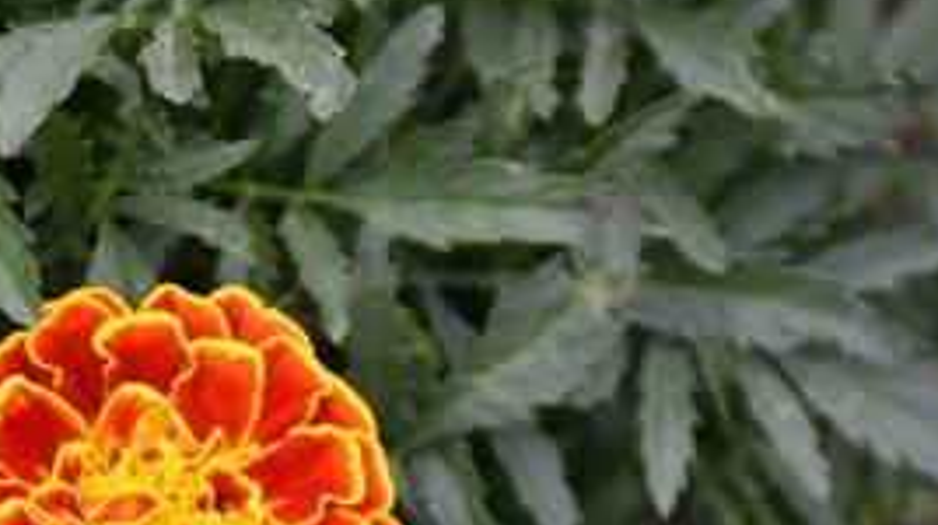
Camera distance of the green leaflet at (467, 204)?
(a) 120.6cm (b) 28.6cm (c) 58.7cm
(b) 28.6cm
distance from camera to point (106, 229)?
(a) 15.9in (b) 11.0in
(b) 11.0in
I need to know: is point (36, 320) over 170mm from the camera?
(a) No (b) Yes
(b) Yes
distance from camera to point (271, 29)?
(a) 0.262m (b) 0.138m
(a) 0.262m
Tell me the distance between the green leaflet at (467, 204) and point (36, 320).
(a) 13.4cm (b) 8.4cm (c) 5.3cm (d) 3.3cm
(c) 5.3cm
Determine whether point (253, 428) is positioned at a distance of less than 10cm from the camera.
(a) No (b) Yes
(a) No
